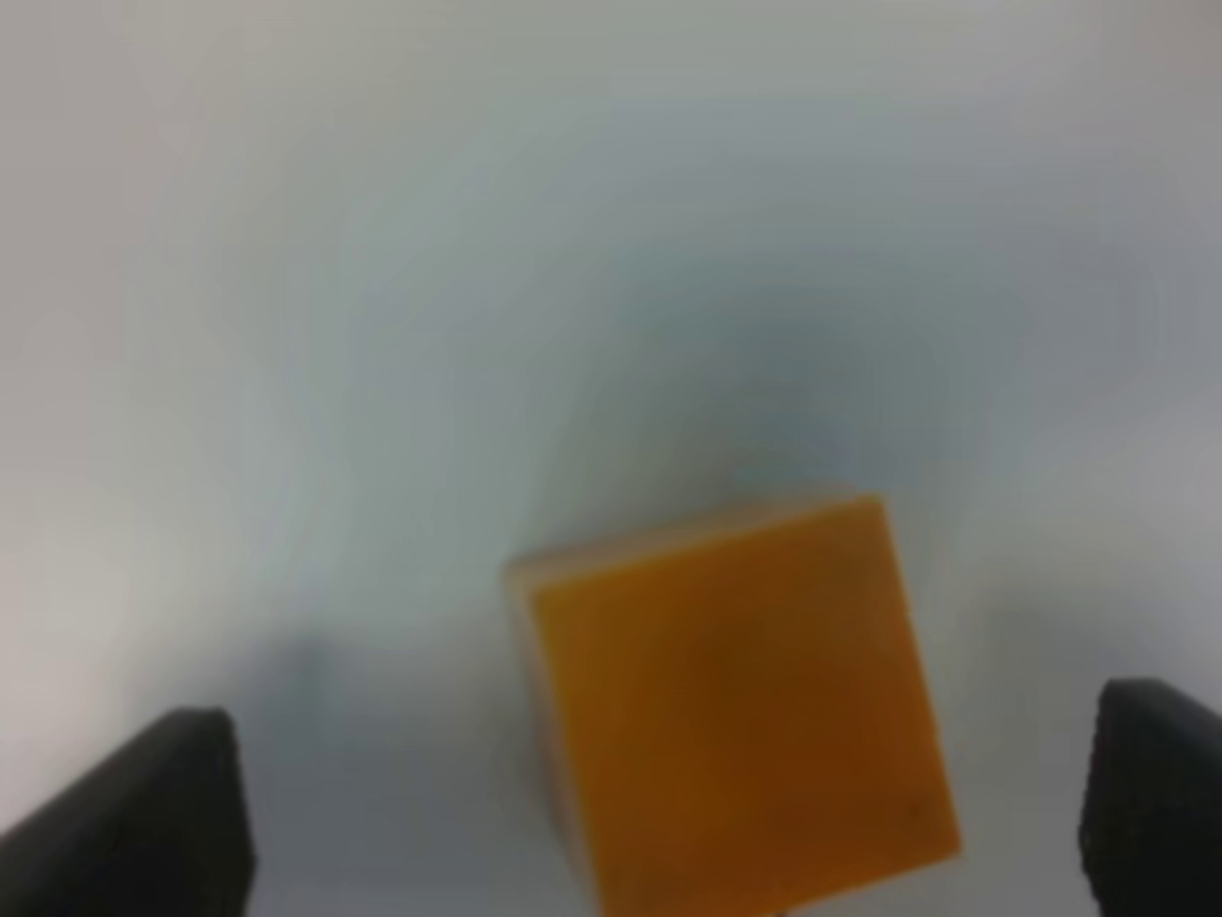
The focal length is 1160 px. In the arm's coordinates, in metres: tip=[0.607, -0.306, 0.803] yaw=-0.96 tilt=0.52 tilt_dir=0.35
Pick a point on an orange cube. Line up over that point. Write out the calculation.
Orange cube: at (736, 707)
Where the gripper would land: (636, 747)
Error right in the picture ~ 0.010 m
Error up in the picture ~ 0.004 m
Picture right, in the arm's axes = (cos(yaw), sin(yaw)) = (cos(-0.96), sin(-0.96)) = (0.574, -0.819)
Picture up, in the arm's axes = (-sin(yaw), cos(yaw)) = (0.819, 0.574)
Move = error right * picture right + error up * picture up = 0.010 * (0.574, -0.819) + 0.004 * (0.819, 0.574) = (0.009, -0.006) m
Target = tip + move = (0.607, -0.306) + (0.009, -0.006) = (0.616, -0.312) m
Length of the move = sqrt(0.009**2 + (-0.006)**2) = 0.011 m
Lined up to begin with (within 0.02 m)? 0.011 < 0.02, so yes
